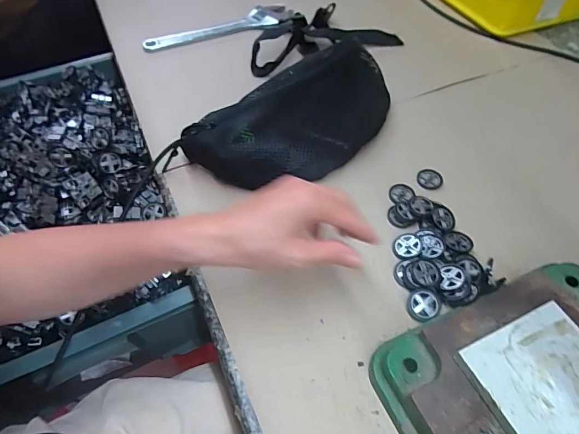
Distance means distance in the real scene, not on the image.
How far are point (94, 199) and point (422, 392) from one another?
36.7 centimetres

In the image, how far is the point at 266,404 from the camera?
312 millimetres

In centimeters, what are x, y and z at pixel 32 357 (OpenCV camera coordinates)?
(-25.9, 14.2, 39.3)

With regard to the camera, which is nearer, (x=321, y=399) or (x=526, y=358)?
(x=526, y=358)

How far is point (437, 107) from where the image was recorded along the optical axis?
0.53 meters

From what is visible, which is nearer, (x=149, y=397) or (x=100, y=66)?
(x=149, y=397)

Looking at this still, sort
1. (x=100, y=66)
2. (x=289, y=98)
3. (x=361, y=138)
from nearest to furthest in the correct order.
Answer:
(x=289, y=98) → (x=361, y=138) → (x=100, y=66)

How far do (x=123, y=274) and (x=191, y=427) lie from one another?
21.7 cm

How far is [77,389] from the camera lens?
19.75 inches

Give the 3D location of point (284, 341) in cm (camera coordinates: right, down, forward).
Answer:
(-0.4, 10.6, 34.2)

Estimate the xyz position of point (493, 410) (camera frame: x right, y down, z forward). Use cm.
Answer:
(13.5, 12.8, 27.0)

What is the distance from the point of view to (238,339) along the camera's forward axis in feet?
1.12

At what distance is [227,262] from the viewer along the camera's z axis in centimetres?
29.0

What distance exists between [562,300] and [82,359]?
0.46 m

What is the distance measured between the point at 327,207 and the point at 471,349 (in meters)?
0.14

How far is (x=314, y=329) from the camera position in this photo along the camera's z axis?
34.9cm

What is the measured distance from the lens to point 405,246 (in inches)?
15.42

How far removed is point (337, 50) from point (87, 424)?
1.629 feet

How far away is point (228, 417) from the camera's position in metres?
0.43

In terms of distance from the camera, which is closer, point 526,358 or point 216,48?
point 526,358

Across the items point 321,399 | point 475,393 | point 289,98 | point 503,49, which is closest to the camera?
point 475,393

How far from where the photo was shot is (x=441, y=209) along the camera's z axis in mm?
410

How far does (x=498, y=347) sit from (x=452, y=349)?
3.0 centimetres
